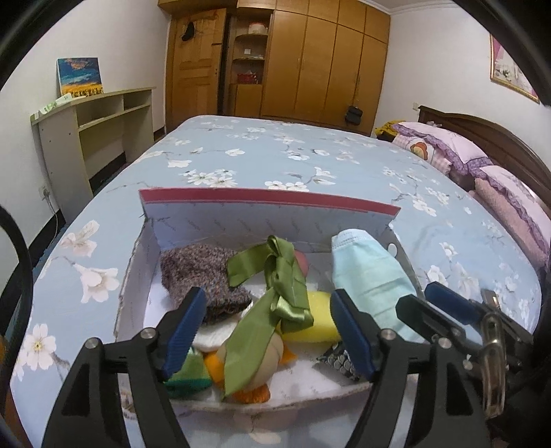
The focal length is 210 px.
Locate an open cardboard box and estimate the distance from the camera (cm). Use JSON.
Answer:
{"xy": [272, 221], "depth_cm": 21.3}

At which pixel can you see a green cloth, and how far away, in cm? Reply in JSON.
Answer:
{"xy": [189, 376], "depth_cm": 11.8}

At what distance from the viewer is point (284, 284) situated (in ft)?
0.47

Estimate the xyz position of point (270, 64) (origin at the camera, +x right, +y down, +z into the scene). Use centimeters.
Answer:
(4.8, -205.3, 191.7)

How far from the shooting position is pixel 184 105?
8.197ft

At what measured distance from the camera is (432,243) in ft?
1.11

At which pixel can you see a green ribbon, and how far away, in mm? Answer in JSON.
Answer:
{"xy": [276, 286], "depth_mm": 141}

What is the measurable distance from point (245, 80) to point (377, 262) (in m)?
3.01

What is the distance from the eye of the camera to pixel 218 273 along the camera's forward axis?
0.17 metres

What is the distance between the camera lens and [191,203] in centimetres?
18.4

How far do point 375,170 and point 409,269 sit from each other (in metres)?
0.56

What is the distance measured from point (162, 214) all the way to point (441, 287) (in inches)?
10.32

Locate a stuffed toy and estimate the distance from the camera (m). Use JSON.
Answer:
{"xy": [272, 359], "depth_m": 0.120}

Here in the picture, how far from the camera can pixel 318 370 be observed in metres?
0.16

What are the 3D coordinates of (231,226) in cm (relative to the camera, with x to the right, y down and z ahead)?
(-3.5, -0.9, 21.3)

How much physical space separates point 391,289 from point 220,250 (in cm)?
15.0

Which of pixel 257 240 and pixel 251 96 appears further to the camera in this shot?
pixel 251 96

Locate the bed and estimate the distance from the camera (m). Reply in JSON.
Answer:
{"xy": [293, 152], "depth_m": 0.613}

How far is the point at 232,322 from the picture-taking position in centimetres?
15.9

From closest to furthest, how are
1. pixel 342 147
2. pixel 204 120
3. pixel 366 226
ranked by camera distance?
pixel 366 226
pixel 342 147
pixel 204 120

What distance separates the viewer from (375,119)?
2391 millimetres

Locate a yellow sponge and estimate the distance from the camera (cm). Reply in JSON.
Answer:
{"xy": [317, 321], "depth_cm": 15.4}

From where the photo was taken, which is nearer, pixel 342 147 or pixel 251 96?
pixel 342 147
